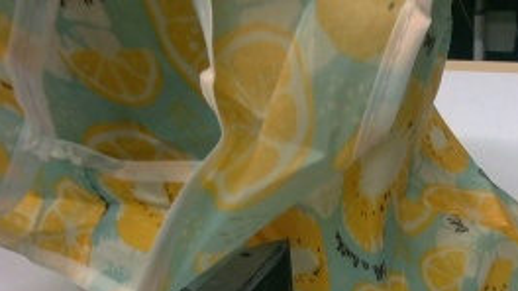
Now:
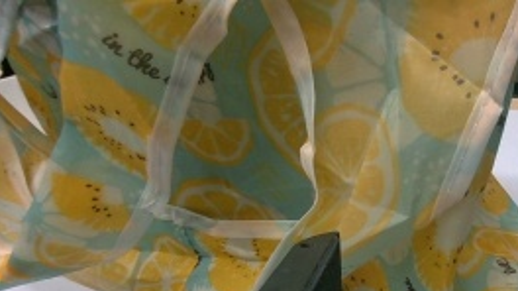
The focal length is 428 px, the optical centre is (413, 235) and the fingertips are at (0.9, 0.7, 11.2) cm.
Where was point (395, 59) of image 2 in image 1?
out of view
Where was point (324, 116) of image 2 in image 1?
[230, 39]
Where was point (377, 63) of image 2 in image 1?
out of view
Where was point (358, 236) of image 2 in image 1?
[269, 178]
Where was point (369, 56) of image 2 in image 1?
out of view
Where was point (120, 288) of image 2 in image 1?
[21, 241]
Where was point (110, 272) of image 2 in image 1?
[10, 223]
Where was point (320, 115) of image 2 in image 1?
[225, 35]
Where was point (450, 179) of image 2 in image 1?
[372, 109]
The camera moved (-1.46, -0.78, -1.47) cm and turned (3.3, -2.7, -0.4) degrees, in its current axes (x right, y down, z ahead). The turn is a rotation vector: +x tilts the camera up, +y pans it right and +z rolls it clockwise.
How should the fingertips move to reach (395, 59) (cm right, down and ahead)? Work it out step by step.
Same point in image 1: out of view, so can't triangulate
Depth by eye ~ 9.9 cm
Right of the camera = (x - centre x) * depth / focal length = (395 - 413) * 9.9 / 428 = -0.4 cm
Down from the camera = (y - centre y) * depth / focal length = (59 - 235) * 9.9 / 428 = -4.1 cm
From the fingertips = (right, down, depth) - fingertips = (-0.4, -4.1, 9.9) - (0.9, 0.7, 11.2) = (-1.3, -4.8, -1.3) cm
Between the fingers? no
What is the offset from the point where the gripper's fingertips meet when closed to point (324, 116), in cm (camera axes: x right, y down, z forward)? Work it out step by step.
Same point in image 1: (230, 39)
Lens distortion: small
Corrected for the turn = (230, 39) rotated by (-3.3, 2.7, 0.4) degrees = (259, 70)
Shift in x = 259 - 324 = -65 px
Pixels from centre = 259 - 413 = -154 px
Depth = (focal length * move right - pixels from centre * move ahead) / shift = (428 * (-1.46) - (-154) * (-1.47)) / (-65) = (-624.88 - 226.38) / (-65) = -851.26 / (-65) = 13.1 cm
Right of the camera = (x - centre x) * depth / focal length = (324 - 413) * 13.1 / 428 = -2.7 cm
Down from the camera = (y - centre y) * depth / focal length = (116 - 235) * 13.1 / 428 = -3.6 cm
From the fingertips = (right, down, depth) - fingertips = (-2.7, -3.6, 13.1) - (0.9, 0.7, 11.2) = (-3.6, -4.3, 1.9) cm
Between the fingers? no
